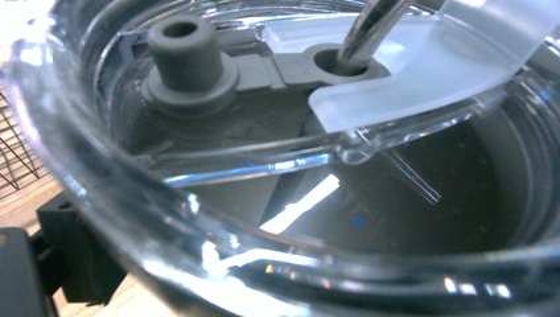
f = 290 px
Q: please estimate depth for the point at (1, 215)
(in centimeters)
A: I'd estimate 19 cm.
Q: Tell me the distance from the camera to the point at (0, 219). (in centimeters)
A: The depth is 19 cm.
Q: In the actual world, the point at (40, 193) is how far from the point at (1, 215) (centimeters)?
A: Straight line: 2 cm.
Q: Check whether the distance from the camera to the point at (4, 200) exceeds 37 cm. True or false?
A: false
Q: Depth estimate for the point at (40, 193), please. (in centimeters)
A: The depth is 20 cm.
